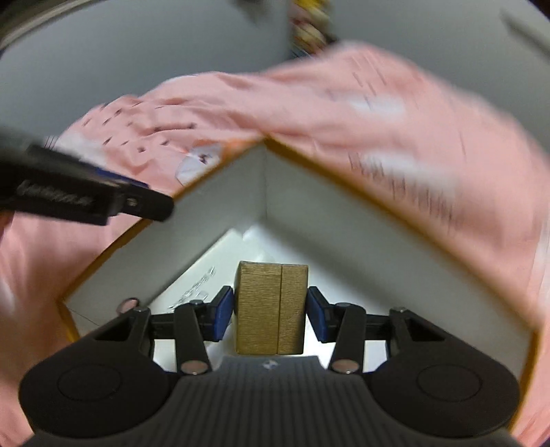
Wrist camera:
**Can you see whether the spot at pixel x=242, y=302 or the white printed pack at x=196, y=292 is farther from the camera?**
white printed pack at x=196, y=292

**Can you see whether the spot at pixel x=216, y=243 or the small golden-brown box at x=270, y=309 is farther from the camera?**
spot at pixel x=216, y=243

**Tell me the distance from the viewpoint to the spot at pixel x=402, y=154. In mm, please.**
313

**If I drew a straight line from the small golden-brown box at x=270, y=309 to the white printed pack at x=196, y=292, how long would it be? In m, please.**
0.111

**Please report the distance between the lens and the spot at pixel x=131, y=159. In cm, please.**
31.1

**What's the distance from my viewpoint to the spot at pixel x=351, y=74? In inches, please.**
18.2

